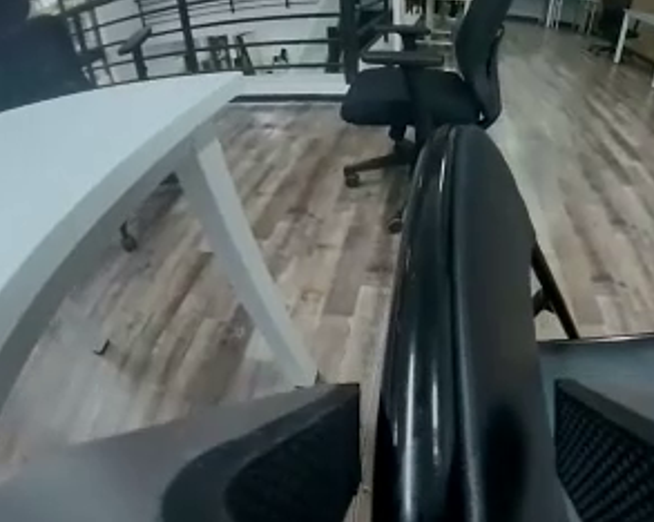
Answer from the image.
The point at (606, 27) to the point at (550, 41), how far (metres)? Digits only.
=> 1.01
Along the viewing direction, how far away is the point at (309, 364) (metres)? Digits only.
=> 0.89
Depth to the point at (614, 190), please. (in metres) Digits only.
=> 1.18
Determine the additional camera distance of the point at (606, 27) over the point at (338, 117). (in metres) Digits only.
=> 0.69
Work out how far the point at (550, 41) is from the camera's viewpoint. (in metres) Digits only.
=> 3.75
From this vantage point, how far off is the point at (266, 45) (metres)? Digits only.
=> 2.77
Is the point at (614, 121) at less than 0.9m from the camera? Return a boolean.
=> False
